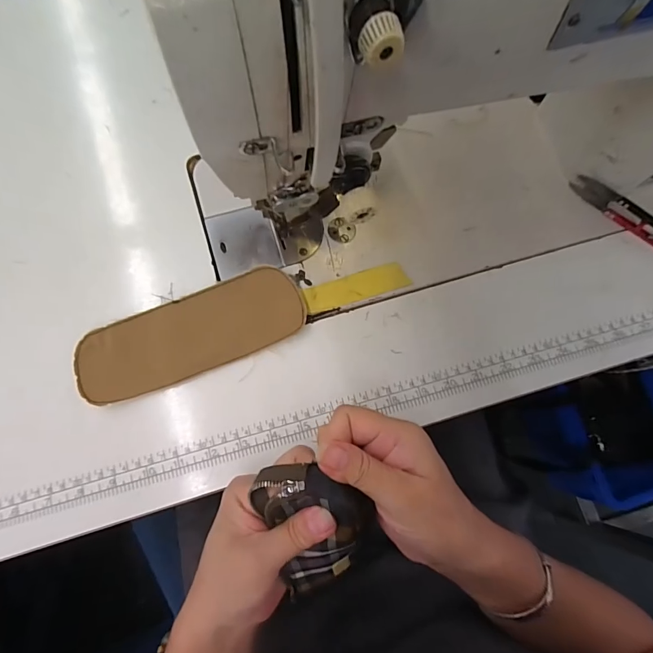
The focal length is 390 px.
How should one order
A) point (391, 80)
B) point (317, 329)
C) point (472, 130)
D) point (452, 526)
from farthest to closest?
point (472, 130), point (317, 329), point (452, 526), point (391, 80)

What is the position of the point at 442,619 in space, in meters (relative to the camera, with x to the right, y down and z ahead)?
(0.084, 0.217, 0.272)

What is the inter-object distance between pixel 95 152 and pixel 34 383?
0.26m

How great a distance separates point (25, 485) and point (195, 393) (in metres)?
0.15

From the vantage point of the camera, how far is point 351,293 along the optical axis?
34.6 cm

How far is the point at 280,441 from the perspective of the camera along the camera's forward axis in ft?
1.01

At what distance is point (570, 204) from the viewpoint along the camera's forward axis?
36.8 cm

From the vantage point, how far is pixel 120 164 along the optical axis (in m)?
0.43

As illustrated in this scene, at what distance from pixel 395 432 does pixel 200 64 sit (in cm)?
20.3

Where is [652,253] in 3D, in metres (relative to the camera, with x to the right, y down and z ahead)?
(0.281, -0.060, 0.355)

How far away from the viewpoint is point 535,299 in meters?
0.35

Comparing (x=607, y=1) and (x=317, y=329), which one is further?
(x=317, y=329)

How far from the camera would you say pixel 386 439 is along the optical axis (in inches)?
9.19

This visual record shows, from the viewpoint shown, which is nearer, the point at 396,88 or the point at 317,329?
the point at 396,88

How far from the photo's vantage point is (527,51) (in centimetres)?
19.2

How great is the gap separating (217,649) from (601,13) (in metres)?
0.40

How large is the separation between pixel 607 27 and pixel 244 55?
16.2 centimetres

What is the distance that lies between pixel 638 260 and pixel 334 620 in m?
0.40

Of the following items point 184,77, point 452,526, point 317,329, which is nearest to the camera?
point 184,77

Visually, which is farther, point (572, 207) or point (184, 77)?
point (572, 207)

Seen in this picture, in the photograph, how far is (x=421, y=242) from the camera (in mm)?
359

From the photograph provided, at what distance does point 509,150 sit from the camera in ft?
1.27

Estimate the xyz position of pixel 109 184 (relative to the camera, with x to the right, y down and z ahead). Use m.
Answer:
(-0.227, -0.144, 0.414)
